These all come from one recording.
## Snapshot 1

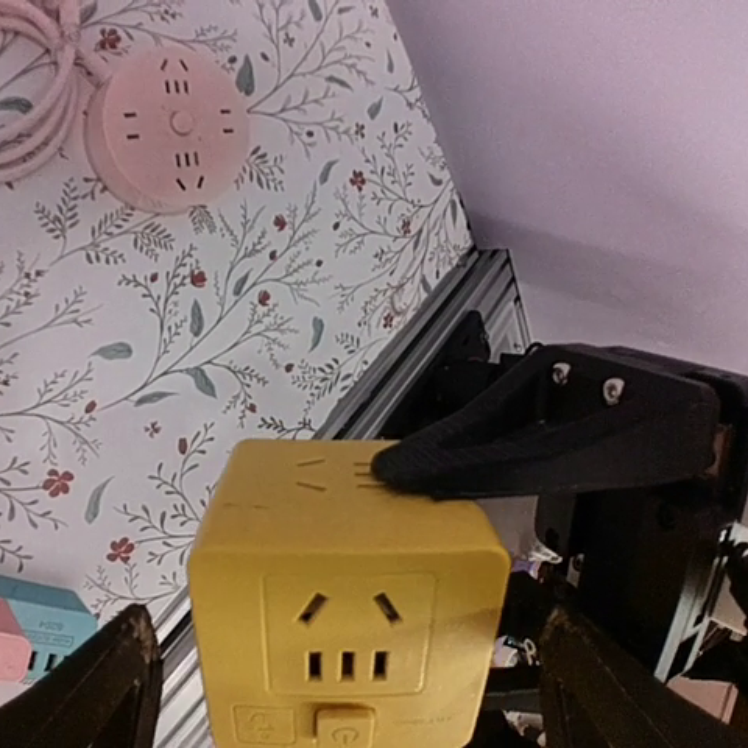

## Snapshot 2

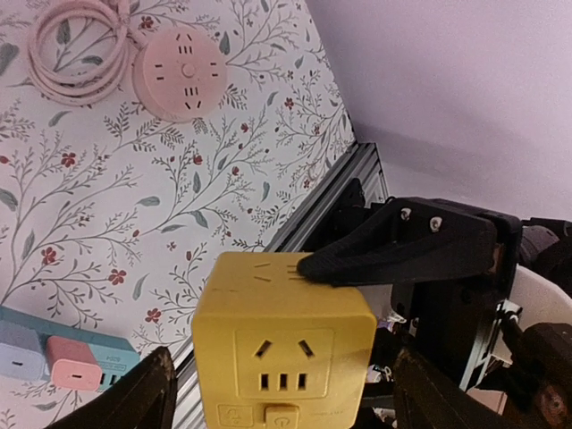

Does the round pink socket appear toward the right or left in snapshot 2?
Left
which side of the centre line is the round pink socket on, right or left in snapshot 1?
Left
